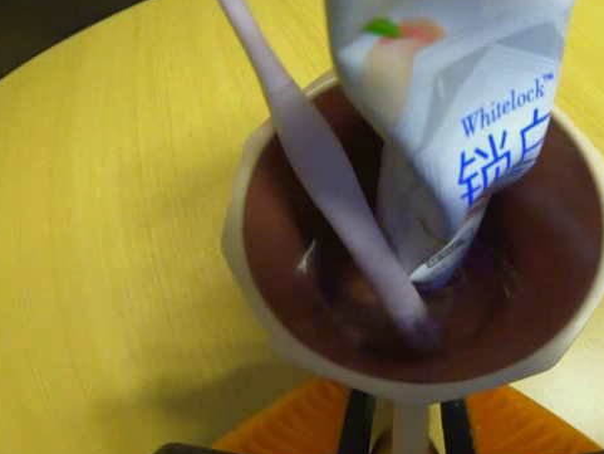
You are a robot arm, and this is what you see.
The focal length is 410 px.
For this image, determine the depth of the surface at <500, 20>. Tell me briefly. About 1.7 inches.
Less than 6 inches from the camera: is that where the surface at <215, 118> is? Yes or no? No.
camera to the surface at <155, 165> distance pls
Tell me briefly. Maybe 9.5 inches.
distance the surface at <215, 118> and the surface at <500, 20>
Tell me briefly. Roughly 8.8 inches.
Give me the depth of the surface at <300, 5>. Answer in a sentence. The depth is 11.1 inches.
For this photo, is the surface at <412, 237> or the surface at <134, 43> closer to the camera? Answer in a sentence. That's the surface at <412, 237>.
